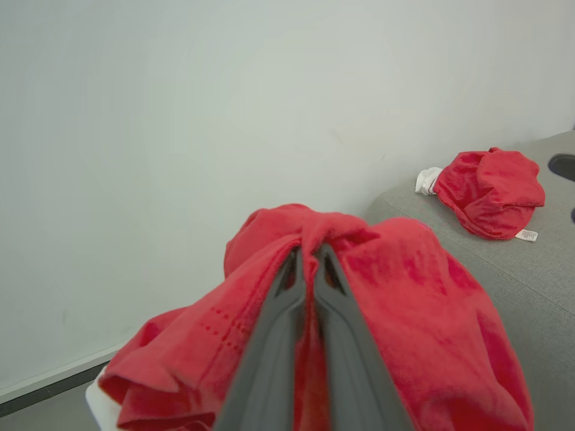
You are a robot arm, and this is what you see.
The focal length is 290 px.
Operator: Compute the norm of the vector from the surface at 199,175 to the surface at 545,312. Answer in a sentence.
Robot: They're about 60.9 centimetres apart.
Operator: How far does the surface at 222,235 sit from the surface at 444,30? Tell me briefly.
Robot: Close to 72.1 centimetres.
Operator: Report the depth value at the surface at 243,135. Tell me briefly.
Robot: Depth: 58.2 centimetres.
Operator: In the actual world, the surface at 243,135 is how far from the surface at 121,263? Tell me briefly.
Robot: Roughly 34.4 centimetres.
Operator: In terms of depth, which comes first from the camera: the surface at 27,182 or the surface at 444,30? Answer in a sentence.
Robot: The surface at 27,182 is the nearer one.
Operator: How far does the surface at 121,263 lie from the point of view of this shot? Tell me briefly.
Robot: 57.4 centimetres from the camera.
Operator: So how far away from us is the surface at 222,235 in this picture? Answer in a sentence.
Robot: I'd estimate 65.5 centimetres.
